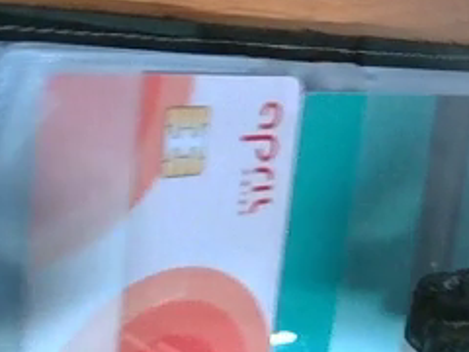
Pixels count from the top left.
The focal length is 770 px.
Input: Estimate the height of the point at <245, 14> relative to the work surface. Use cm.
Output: It's 0.0 centimeters up.
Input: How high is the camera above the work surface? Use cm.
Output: It's 10.0 centimeters up.
